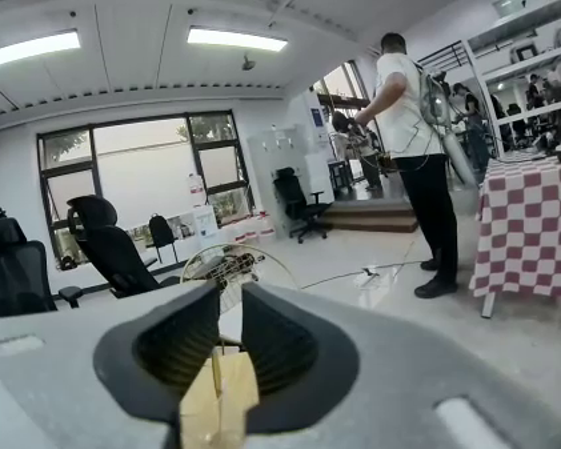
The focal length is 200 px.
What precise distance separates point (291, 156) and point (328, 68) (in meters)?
1.841

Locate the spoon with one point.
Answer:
(217, 381)

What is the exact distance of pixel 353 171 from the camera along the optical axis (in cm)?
599.5

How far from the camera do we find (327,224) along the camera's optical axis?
12.310 ft

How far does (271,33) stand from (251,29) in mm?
350

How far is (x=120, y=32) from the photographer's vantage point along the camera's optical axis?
42.82 inches

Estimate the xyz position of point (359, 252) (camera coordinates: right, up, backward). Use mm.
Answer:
(958, -351, -2542)

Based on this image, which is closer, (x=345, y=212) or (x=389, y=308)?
(x=389, y=308)

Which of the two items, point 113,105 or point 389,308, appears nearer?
point 389,308

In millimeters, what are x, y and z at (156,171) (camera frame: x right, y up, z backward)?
(-2124, 884, -2971)

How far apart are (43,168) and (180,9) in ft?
10.602

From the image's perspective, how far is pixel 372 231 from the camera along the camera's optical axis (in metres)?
3.078

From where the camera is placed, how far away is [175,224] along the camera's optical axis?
3290 millimetres

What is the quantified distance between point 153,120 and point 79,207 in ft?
10.600

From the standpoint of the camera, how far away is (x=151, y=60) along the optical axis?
1751 millimetres

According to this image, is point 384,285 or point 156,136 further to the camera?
point 156,136

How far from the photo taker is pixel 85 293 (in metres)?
2.170

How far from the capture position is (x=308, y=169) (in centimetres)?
403.6
